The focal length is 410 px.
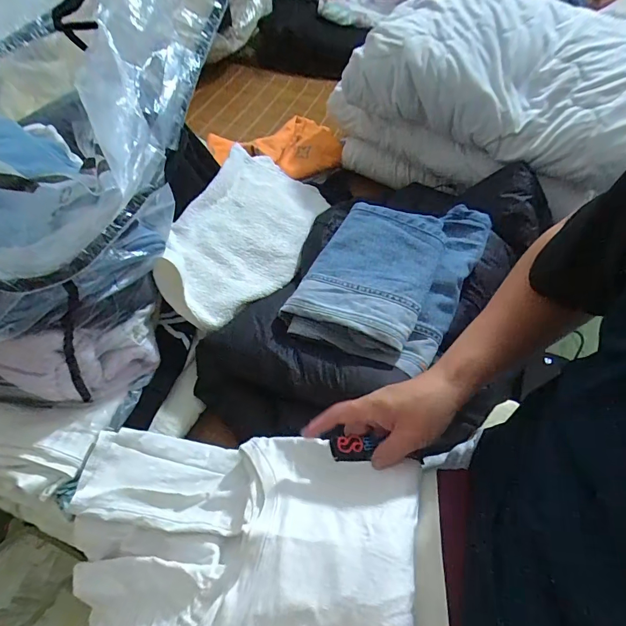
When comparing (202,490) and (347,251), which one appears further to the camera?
(347,251)

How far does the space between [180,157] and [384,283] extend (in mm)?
353

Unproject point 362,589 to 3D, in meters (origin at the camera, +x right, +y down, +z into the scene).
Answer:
(0.038, 0.211, 0.313)

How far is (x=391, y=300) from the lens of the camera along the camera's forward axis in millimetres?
495

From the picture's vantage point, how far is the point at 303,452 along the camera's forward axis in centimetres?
42.8

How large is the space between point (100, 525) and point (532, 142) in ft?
2.505

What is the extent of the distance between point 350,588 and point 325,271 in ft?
1.168

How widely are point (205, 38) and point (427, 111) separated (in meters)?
0.410

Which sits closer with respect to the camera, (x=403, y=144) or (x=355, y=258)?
(x=355, y=258)

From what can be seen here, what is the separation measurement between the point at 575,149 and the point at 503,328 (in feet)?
1.260

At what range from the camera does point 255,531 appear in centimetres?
36.4

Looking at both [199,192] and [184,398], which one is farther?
[199,192]

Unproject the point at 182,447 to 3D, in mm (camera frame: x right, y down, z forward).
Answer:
(-155, 160, 488)

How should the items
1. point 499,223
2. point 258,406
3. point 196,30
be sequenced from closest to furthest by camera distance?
1. point 196,30
2. point 258,406
3. point 499,223

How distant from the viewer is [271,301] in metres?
0.577

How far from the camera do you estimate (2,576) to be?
52.1 cm

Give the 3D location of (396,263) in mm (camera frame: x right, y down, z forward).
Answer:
(108, -65, 533)

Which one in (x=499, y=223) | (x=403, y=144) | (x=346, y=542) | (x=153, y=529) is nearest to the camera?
(x=346, y=542)

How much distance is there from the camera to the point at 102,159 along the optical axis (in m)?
0.266

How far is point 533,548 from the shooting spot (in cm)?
30.9

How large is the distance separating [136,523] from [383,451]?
0.276m

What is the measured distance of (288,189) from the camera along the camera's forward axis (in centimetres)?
70.0

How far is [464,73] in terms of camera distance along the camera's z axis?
2.148ft
